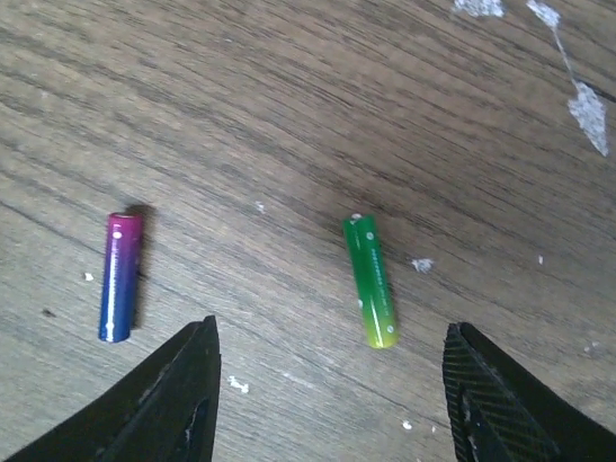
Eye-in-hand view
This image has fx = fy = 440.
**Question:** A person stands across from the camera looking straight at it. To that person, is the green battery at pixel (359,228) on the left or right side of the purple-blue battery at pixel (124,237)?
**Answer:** left

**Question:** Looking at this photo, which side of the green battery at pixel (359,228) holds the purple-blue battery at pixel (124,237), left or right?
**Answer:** left

